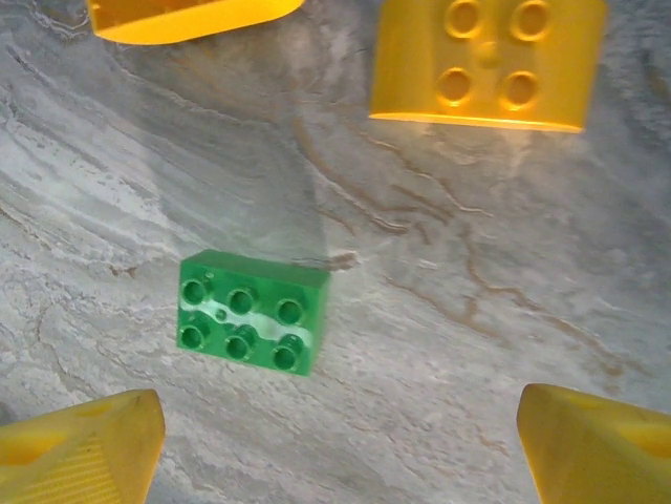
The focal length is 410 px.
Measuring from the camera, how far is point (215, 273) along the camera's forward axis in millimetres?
132

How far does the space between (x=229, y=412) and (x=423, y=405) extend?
7.8cm

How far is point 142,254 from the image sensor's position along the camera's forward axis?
15.7 centimetres

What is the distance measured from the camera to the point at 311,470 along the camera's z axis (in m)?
0.17

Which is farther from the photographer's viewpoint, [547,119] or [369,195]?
[369,195]

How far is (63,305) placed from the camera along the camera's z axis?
169mm

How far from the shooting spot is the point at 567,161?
125 millimetres

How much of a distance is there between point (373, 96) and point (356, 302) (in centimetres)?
7.0

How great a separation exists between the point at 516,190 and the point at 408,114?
0.144 ft

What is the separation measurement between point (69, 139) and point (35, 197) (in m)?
0.03

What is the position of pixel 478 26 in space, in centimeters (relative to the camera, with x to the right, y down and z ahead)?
(3.5, -5.6, 10.1)

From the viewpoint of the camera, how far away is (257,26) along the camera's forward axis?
13.2 cm

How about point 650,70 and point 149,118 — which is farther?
point 149,118

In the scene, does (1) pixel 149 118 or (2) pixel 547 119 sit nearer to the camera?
(2) pixel 547 119

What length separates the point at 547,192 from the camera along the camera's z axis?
128mm

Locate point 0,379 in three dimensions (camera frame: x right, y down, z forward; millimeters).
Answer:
(-153, 58, 184)

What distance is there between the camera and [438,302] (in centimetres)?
14.2

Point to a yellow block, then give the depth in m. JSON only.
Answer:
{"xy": [488, 63], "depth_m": 0.104}
